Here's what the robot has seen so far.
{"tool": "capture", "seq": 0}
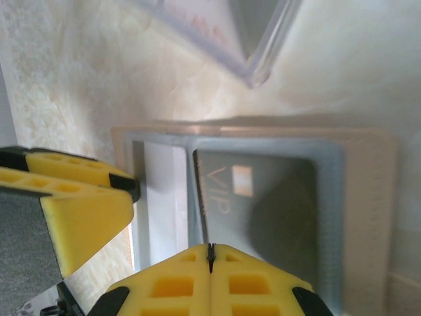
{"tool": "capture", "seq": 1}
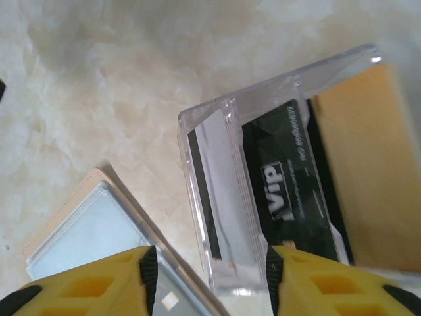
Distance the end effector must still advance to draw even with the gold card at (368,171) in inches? 1 in
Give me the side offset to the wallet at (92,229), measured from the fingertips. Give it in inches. 4 in to the left
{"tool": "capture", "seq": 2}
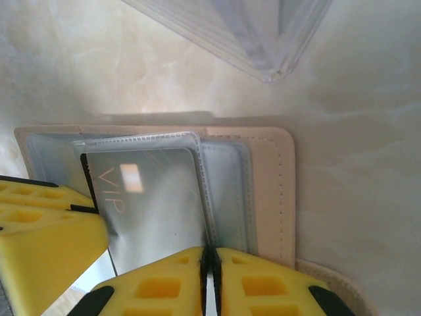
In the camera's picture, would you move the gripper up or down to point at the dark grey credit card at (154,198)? up
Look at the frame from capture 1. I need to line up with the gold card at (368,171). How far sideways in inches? 3 in to the right
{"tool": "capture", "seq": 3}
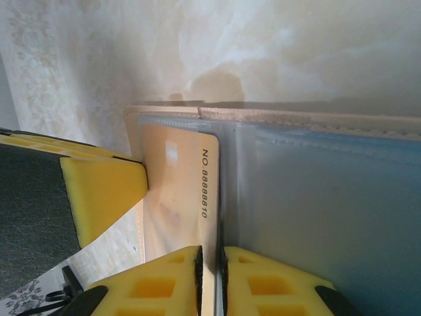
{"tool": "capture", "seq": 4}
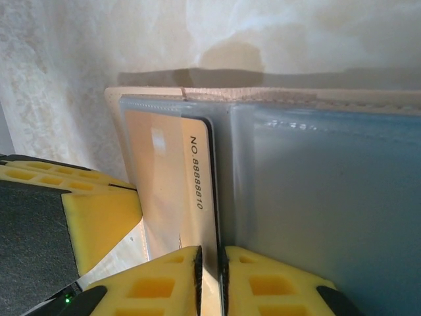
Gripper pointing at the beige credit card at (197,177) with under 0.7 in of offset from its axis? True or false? false
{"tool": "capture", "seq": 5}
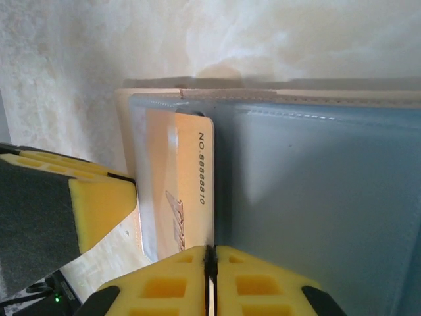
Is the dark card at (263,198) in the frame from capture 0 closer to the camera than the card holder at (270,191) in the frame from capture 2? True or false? false
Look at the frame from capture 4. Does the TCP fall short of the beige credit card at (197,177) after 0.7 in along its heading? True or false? false
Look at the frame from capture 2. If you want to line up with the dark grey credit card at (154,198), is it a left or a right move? left
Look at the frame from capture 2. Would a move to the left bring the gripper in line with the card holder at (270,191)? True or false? false
